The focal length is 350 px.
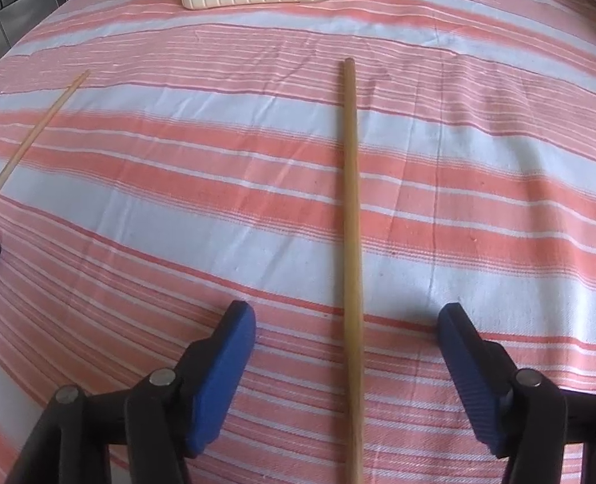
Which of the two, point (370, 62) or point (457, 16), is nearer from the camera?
point (370, 62)

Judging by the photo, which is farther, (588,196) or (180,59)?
(180,59)

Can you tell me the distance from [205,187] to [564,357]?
16.7 centimetres

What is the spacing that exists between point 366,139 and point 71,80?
26.2 centimetres

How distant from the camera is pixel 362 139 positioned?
16.4 centimetres

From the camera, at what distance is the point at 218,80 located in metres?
0.20

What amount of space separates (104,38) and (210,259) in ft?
0.97

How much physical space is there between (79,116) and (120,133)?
5.7 centimetres

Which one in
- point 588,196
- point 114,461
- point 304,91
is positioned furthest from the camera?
point 304,91

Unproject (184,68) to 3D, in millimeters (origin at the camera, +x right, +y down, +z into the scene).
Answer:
(-82, -117, 213)

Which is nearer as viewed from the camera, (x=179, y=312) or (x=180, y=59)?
(x=179, y=312)

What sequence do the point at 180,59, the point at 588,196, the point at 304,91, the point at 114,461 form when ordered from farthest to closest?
1. the point at 180,59
2. the point at 304,91
3. the point at 588,196
4. the point at 114,461

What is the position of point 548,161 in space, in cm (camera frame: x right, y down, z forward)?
(12.7, -4.0, 14.3)

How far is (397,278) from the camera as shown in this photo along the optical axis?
12.7 centimetres

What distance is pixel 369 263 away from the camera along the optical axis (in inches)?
5.20

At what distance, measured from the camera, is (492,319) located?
4.46 inches

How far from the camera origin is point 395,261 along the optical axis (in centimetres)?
13.1

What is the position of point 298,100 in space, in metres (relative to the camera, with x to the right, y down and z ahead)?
(-0.001, -0.077, 0.183)

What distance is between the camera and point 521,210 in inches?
5.24

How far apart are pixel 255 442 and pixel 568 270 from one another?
0.14m

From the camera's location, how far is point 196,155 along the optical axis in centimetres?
16.9

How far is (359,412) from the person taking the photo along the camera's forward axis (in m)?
0.10

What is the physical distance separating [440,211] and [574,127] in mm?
120
